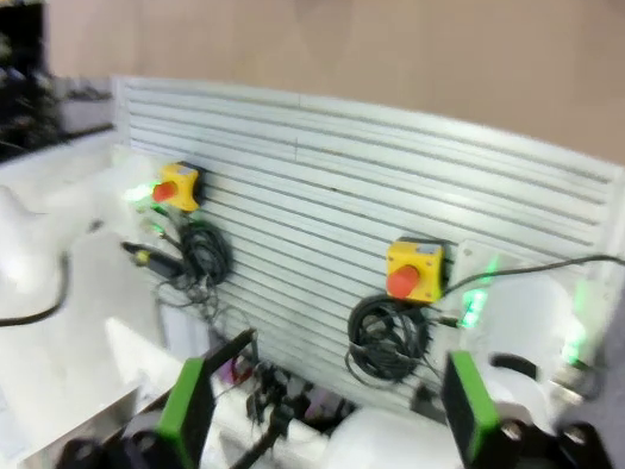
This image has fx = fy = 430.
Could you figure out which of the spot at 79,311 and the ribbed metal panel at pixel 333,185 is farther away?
Between the spot at 79,311 and the ribbed metal panel at pixel 333,185, the one lying at greater depth is the spot at 79,311.
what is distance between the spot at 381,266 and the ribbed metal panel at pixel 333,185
The estimated distance from the ribbed metal panel at pixel 333,185 to the spot at 381,266 is 15.1 centimetres.
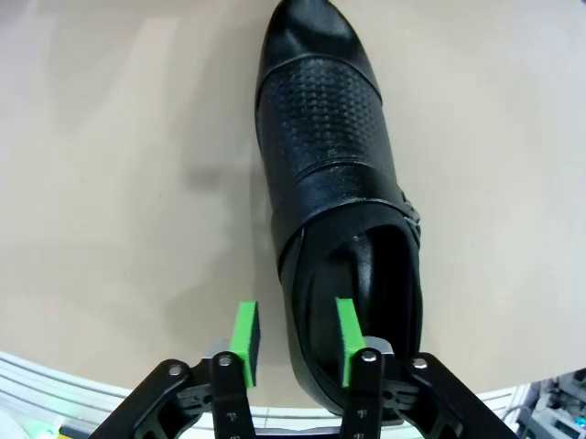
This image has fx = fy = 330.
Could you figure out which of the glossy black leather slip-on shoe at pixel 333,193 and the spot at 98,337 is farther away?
Between the glossy black leather slip-on shoe at pixel 333,193 and the spot at 98,337, the one lying at greater depth is the spot at 98,337.
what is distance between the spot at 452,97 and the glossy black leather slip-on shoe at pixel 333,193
The estimated distance from the glossy black leather slip-on shoe at pixel 333,193 to the spot at 452,97 is 18.6 centimetres.
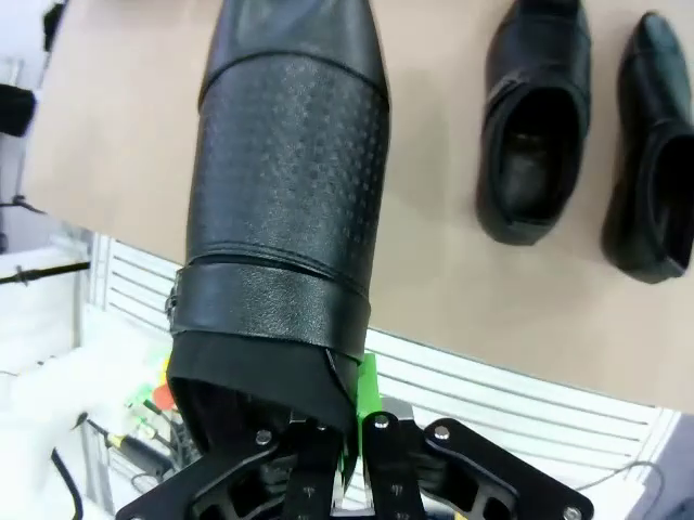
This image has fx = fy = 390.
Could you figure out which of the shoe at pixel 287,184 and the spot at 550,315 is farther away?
Between the shoe at pixel 287,184 and the spot at 550,315, the one lying at greater depth is the spot at 550,315.
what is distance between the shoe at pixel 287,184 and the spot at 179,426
The estimated distance from the spot at 179,426 to the shoe at pixel 287,184 is 64.5 centimetres.
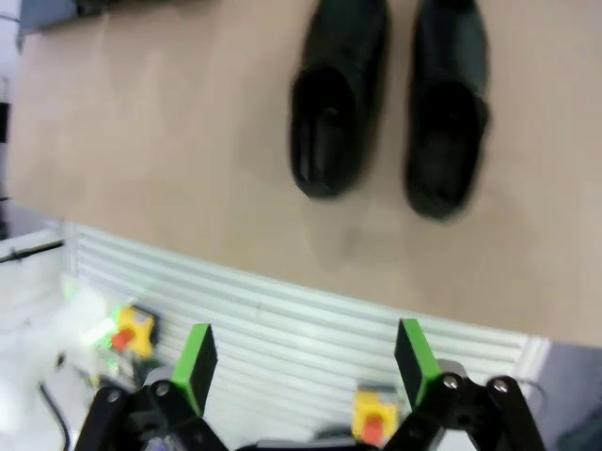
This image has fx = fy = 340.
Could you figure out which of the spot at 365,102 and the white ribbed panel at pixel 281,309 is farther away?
Between the spot at 365,102 and the white ribbed panel at pixel 281,309, the one lying at greater depth is the white ribbed panel at pixel 281,309.
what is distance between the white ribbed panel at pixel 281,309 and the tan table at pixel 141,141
The estimated distance from the tan table at pixel 141,141 to the white ribbed panel at pixel 281,309 is 35.7 centimetres.
